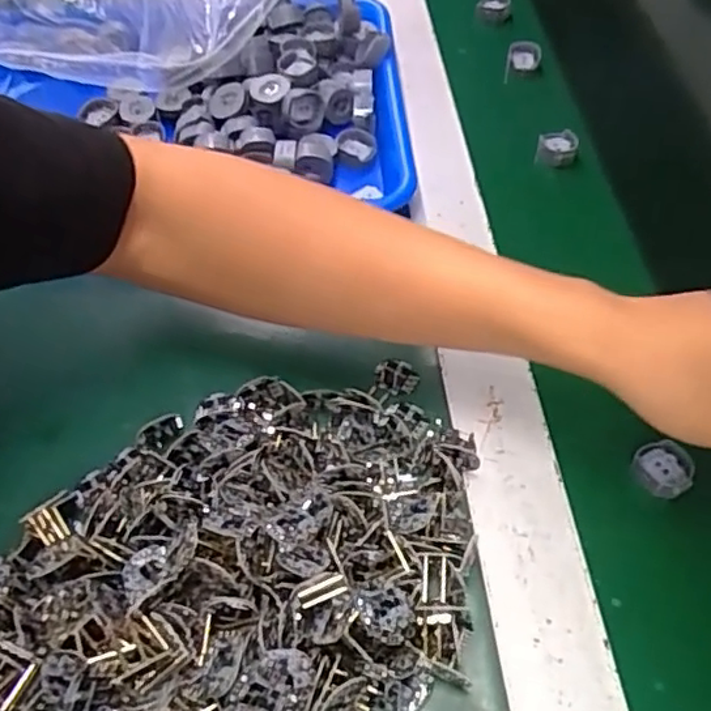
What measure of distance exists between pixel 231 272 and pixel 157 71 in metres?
0.225

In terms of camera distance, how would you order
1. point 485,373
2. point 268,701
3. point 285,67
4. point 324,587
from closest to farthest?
point 268,701 < point 324,587 < point 485,373 < point 285,67

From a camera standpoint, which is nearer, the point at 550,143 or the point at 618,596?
the point at 618,596

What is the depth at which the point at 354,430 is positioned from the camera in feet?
1.259

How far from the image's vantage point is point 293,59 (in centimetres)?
53.1

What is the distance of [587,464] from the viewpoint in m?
0.390

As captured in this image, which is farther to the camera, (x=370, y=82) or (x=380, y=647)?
(x=370, y=82)

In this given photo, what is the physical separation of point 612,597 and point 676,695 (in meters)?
0.048

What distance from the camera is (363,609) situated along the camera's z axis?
30.5 centimetres

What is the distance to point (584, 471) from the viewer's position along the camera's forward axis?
38.9 cm

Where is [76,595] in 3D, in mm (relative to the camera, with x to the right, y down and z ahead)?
(-122, 105, 324)

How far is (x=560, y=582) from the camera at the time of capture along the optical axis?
34.7 cm

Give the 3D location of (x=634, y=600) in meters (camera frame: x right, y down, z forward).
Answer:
(0.133, 0.117, 0.355)

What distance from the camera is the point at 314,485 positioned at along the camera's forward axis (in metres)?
0.354

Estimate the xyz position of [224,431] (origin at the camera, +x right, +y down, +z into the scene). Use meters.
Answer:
(-0.067, 0.039, 0.377)

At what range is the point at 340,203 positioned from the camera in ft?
1.173

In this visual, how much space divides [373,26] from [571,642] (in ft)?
1.480

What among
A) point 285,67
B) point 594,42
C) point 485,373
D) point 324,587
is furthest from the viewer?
point 594,42

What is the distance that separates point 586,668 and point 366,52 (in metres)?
0.437

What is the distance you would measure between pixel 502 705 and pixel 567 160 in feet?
1.208

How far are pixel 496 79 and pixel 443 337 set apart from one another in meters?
0.342

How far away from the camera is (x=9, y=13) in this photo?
55.8 centimetres

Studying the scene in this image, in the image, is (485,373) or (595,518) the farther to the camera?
(485,373)
